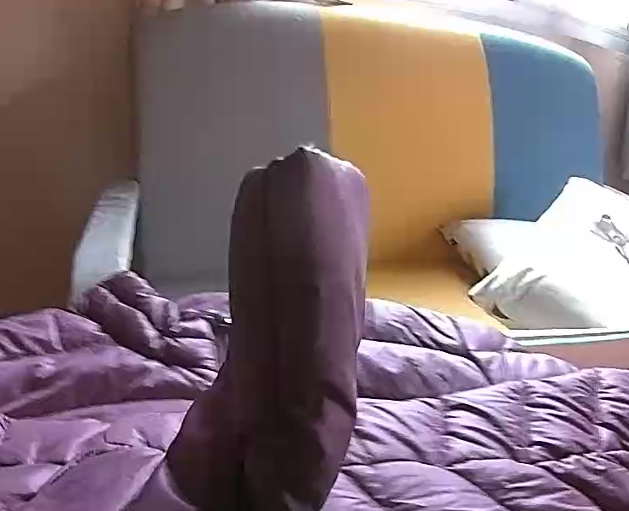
The depth at the spot at pixel (443, 128) is 108 centimeters.
Comparing the spot at pixel (584, 2) with the spot at pixel (260, 93), the object at greater depth is the spot at pixel (584, 2).
The nearer to the camera, of the spot at pixel (379, 287) and the spot at pixel (80, 193), is the spot at pixel (379, 287).
From where the picture was taken, the spot at pixel (557, 170) is about 117 centimeters away.
The range from the camera to the spot at pixel (326, 32) is 100 centimeters.
